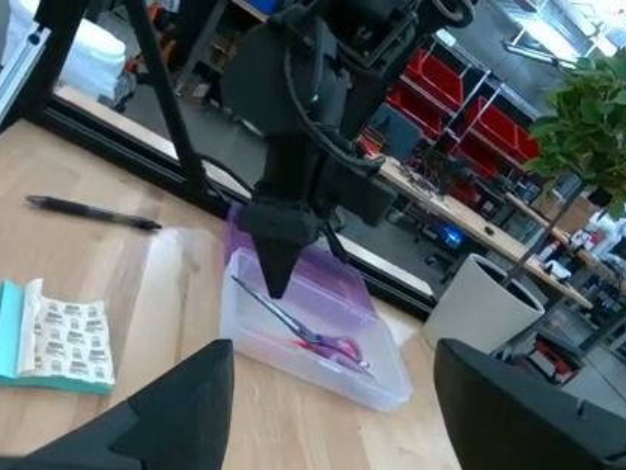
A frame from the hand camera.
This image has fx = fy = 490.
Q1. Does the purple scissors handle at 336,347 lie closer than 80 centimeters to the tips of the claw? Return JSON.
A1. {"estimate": true}

